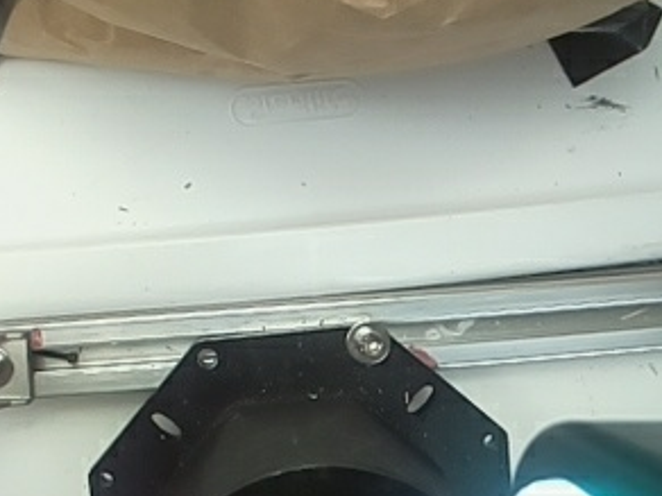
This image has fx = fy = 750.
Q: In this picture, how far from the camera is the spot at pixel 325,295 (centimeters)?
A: 29.5cm from the camera.
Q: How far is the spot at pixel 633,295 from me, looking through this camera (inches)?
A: Looks like 12.3in.
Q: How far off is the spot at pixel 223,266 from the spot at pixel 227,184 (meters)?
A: Somewhere around 0.032m.
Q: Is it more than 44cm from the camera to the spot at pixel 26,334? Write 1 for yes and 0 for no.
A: 0
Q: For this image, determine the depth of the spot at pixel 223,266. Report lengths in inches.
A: About 11.4in from the camera.
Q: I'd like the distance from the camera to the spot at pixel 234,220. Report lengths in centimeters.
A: Roughly 28.9cm from the viewpoint.
